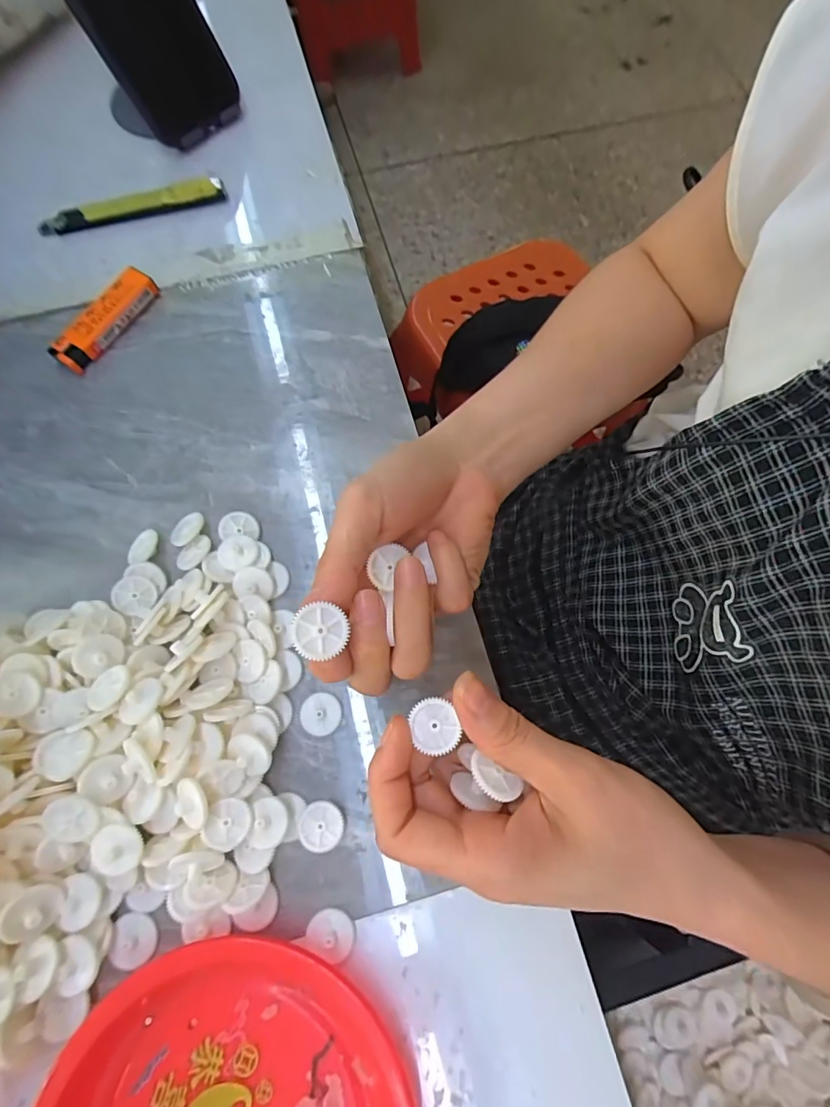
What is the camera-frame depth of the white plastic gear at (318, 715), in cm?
25.2
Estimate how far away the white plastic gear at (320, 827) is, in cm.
23.4
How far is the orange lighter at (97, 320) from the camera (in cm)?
32.1
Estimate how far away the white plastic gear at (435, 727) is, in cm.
19.5
